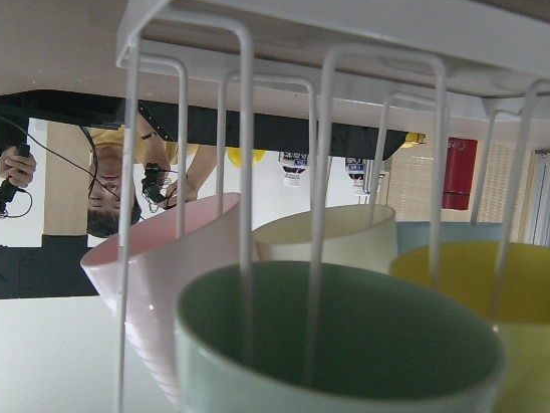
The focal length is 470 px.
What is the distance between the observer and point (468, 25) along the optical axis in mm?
117

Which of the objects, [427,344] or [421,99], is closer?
[427,344]

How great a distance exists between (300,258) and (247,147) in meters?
0.091

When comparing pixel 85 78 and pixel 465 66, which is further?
pixel 85 78

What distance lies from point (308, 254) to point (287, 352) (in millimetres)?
64

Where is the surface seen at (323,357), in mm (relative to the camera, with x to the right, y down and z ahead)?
(15, 47, 147)

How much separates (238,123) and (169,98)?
4.60 inches

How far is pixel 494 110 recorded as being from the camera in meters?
0.280

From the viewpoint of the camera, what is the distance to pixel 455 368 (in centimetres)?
11.6

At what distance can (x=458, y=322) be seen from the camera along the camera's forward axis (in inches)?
4.64

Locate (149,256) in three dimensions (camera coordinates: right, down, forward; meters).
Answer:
(-0.047, 0.019, 0.173)

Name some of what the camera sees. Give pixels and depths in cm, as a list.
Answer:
- green cup [337, 358]: 14.6 cm

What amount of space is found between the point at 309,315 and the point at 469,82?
0.552 feet

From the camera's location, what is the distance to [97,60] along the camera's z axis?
11.14 inches

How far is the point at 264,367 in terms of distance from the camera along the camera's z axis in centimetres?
14.4

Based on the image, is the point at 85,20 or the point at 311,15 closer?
the point at 311,15

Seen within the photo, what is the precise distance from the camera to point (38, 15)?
0.588ft

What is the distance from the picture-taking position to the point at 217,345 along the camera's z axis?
12.7 cm
